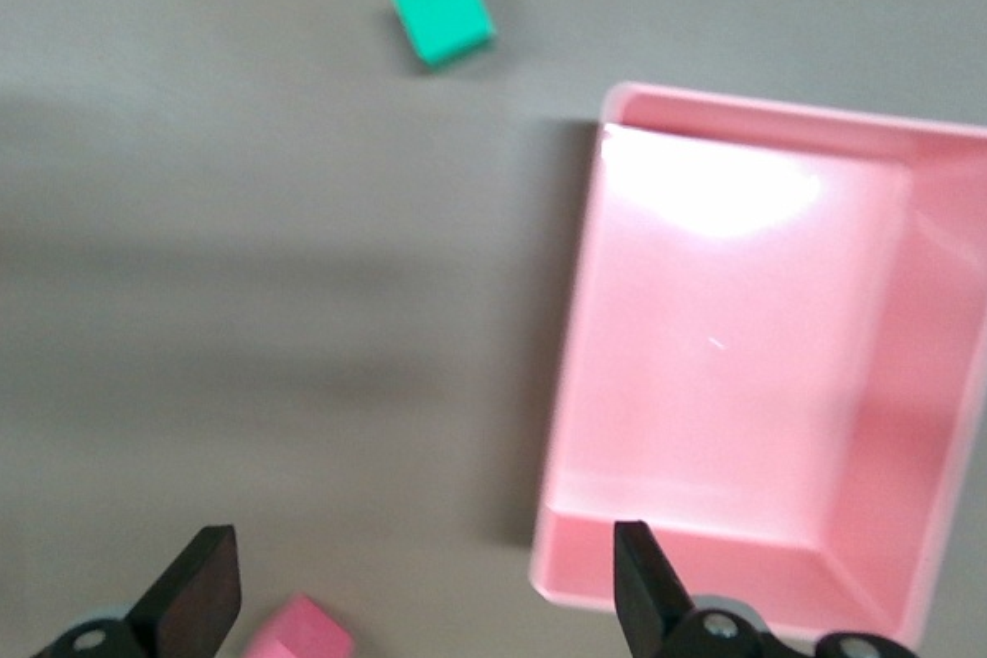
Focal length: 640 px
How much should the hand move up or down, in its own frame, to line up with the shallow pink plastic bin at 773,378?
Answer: down by 0.036 meters
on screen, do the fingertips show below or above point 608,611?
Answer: above
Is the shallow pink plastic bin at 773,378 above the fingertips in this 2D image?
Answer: yes
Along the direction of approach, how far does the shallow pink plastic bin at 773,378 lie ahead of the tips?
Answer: approximately 0.309 meters
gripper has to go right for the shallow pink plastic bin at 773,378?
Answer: yes
